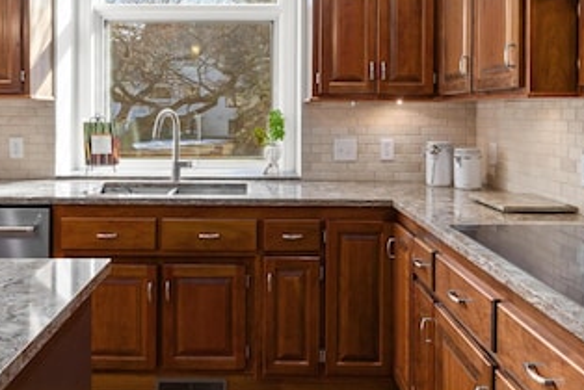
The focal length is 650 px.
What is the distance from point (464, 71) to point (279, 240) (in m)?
1.12

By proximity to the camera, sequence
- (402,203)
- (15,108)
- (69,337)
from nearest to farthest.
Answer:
(69,337)
(402,203)
(15,108)

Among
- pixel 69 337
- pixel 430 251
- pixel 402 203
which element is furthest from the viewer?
pixel 402 203

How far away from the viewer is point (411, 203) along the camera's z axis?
289cm

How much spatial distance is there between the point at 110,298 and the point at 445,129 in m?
2.02

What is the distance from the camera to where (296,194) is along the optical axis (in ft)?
10.4

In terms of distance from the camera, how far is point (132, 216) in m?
2.99

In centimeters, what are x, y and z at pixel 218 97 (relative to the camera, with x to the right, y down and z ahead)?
(-46, -60, 395)

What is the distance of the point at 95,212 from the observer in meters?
2.98

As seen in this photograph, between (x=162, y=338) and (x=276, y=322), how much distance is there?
1.75 feet

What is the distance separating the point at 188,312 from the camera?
3.06 m

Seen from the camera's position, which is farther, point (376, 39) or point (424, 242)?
point (376, 39)

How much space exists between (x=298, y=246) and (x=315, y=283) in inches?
7.4

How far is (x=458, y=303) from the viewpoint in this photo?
2145 mm

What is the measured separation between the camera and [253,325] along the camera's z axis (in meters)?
3.10

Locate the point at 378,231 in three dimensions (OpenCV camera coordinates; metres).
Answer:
(0.39, 0.16, 3.07)

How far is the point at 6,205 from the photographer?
9.58ft

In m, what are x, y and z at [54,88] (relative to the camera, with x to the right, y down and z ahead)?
(-1.33, -0.60, 3.51)

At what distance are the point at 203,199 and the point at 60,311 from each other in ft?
5.72

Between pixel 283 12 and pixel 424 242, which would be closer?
pixel 424 242

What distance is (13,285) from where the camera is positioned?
4.64ft

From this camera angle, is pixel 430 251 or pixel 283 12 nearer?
pixel 430 251

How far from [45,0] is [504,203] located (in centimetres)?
248
